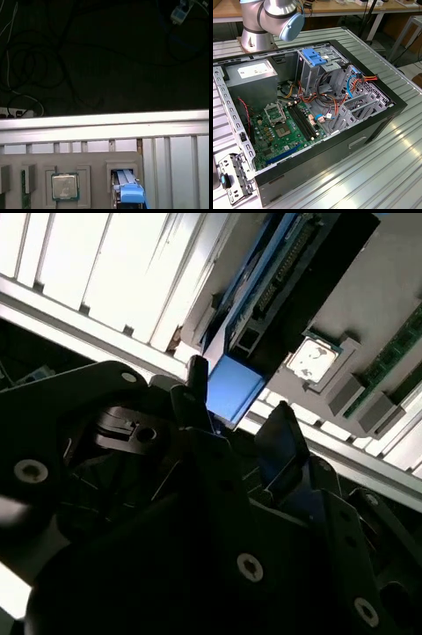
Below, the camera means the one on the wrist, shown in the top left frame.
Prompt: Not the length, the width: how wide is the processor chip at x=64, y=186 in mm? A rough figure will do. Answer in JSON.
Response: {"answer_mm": 35}

